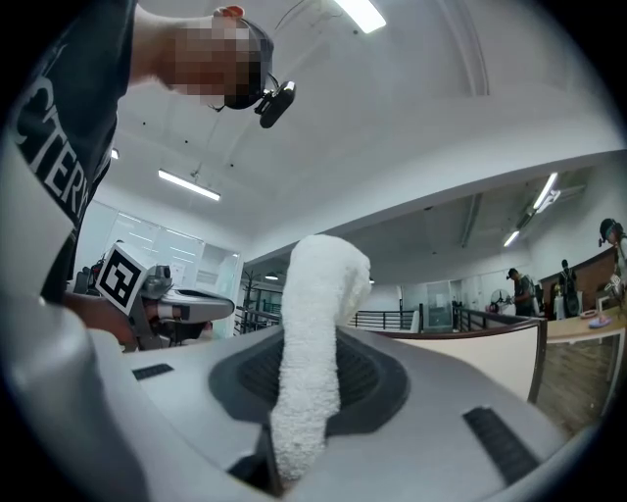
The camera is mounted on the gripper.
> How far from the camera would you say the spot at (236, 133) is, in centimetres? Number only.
197.0
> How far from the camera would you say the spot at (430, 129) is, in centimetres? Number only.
117.8
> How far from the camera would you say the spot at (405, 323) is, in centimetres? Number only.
466.5
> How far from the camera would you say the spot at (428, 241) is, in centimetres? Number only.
367.1
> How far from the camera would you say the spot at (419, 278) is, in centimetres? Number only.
455.5
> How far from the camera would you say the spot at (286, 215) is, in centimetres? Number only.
276.0
